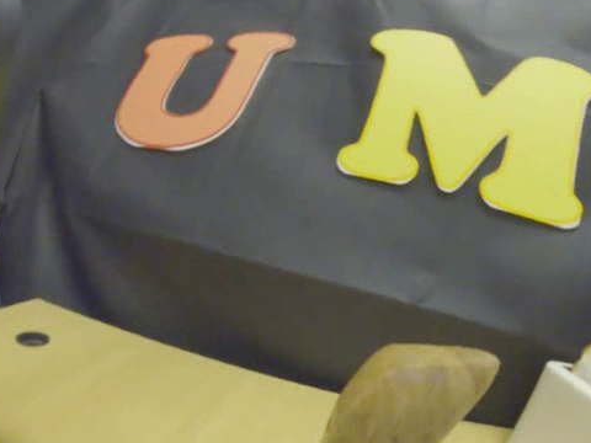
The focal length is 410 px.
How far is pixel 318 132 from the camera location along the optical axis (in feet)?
2.020

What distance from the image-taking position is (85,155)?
0.732m

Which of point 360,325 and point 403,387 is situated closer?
point 403,387

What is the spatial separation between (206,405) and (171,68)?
68.0 centimetres

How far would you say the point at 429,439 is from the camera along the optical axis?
2.79 inches

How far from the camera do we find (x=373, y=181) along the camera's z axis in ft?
1.884

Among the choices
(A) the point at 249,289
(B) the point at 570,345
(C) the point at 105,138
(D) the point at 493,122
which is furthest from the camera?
(C) the point at 105,138

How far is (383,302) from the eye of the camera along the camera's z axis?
538 mm

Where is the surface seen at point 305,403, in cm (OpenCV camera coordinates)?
(1.2, 26.7, 48.3)

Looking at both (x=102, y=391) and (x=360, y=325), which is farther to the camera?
(x=360, y=325)

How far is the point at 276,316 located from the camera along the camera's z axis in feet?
1.935

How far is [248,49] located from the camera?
0.693 m

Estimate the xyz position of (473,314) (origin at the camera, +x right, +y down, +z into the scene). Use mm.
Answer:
(240, 131, 498)

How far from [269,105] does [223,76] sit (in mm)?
126

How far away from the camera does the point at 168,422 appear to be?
37.2 cm

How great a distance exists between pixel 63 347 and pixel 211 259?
281mm

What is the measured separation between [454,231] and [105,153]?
24.91 inches

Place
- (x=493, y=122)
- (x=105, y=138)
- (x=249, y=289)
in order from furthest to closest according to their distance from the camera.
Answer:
1. (x=105, y=138)
2. (x=249, y=289)
3. (x=493, y=122)

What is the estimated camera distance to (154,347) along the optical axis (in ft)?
1.959

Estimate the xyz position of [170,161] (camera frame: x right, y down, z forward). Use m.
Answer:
(-0.211, -0.128, 0.680)

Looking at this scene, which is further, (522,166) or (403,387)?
(522,166)

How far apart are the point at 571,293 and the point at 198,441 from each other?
514mm

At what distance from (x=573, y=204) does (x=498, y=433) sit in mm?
392
